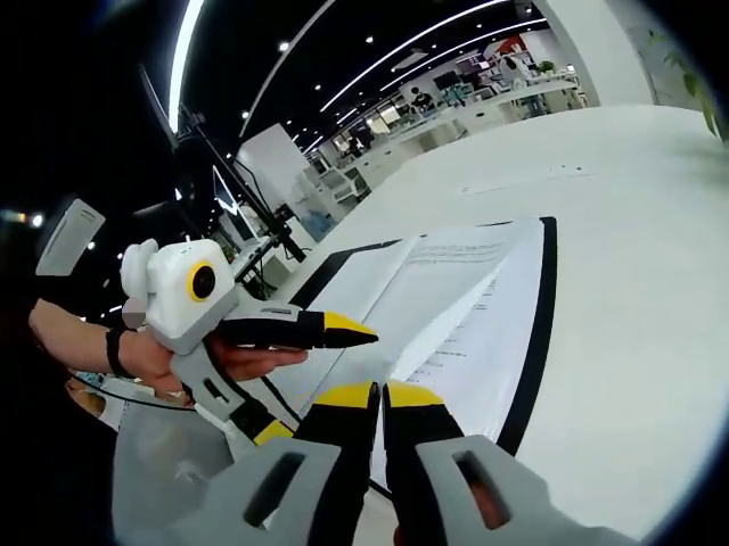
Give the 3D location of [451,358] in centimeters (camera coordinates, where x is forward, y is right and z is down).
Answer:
(17.6, 6.2, 6.4)

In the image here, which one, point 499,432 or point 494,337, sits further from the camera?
point 494,337

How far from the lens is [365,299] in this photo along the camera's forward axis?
1.061 feet

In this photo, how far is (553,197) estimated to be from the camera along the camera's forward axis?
250 mm

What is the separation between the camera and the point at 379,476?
12.2cm

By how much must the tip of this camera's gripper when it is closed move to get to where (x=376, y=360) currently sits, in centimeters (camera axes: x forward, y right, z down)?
(9.8, -0.1, 1.7)

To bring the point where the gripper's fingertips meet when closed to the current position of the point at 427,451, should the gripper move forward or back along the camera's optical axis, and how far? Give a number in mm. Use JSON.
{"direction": "back", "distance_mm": 73}

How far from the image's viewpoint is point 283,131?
4.114 metres

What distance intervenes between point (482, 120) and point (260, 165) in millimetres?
3810

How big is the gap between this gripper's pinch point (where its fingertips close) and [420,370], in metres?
0.070

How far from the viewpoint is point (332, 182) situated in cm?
326.7

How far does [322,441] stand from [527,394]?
0.451 ft

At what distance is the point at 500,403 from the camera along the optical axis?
4.91 inches

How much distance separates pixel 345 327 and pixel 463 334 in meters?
0.098

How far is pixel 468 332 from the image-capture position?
0.186 m

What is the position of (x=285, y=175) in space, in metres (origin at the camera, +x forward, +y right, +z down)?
(4.044, -1.668, -1.947)

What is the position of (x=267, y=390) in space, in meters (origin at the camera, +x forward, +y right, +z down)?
(0.302, -0.156, 0.165)

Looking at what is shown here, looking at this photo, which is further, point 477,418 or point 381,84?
point 381,84

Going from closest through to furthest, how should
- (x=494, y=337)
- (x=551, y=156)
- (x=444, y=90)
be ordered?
(x=494, y=337), (x=551, y=156), (x=444, y=90)

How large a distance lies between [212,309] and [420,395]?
150mm

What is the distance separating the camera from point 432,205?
1.501ft

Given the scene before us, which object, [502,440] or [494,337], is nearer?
[502,440]

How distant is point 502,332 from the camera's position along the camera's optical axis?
0.544ft

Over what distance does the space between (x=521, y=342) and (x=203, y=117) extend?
0.956 metres

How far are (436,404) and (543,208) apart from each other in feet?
0.958

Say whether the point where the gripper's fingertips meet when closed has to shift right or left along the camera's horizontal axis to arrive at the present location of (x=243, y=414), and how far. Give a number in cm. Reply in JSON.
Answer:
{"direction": "left", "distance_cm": 8.2}

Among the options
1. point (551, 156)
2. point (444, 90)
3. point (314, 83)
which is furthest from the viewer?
point (444, 90)
